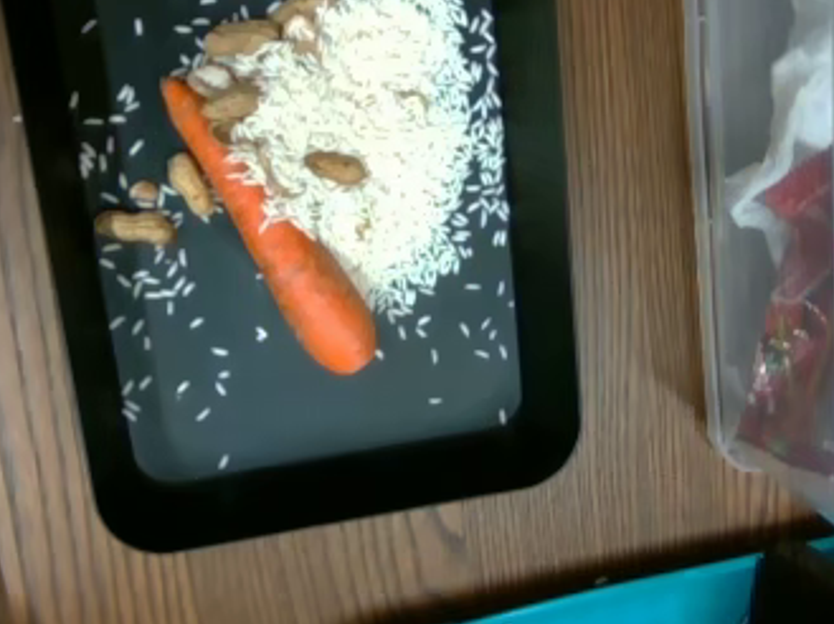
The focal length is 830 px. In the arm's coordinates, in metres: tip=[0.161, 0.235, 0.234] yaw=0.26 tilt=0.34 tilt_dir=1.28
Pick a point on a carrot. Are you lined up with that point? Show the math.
Carrot: at (272, 257)
Spot straight below the gripper: (252, 269)
Offset right in the image ≈ 0.007 m
Offset up in the image ≈ 0.007 m
Image right, in the arm's axes = (cos(yaw), sin(yaw)) = (cos(0.26), sin(0.26)) = (0.966, 0.257)
Image up, in the arm's axes = (-sin(yaw), cos(yaw)) = (-0.257, 0.966)
Move = offset right × image right + offset up × image up = 0.007 × (0.966, 0.257) + 0.007 × (-0.257, 0.966) = (0.005, 0.009) m
New position = tip + move = (0.161, 0.235) + (0.005, 0.009) = (0.166, 0.244) m
Length of the move = √(0.005² + 0.009²) = 0.010 m
Lined up (within 0.02 m)? 0.010 < 0.02, so yes
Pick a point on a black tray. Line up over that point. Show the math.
Black tray: at (536, 331)
Spot straight below the gripper: (252, 269)
Offset right in the image ≈ 0.120 m
Offset up in the image ≈ -0.029 m
Image right, in the arm's axes = (cos(yaw), sin(yaw)) = (cos(0.26), sin(0.26)) = (0.966, 0.257)
Image up, in the arm's axes = (-sin(yaw), cos(yaw)) = (-0.257, 0.966)
Move = offset right × image right + offset up × image up = 0.120 × (0.966, 0.257) + (-0.029) × (-0.257, 0.966) = (0.123, 0.003) m
New position = tip + move = (0.161, 0.235) + (0.123, 0.003) = (0.284, 0.238) m
Length of the move = √(0.123² + 0.003²) = 0.123 m
Lined up to begin with (within 0.02 m)? 0.123 ≥ 0.02, so no
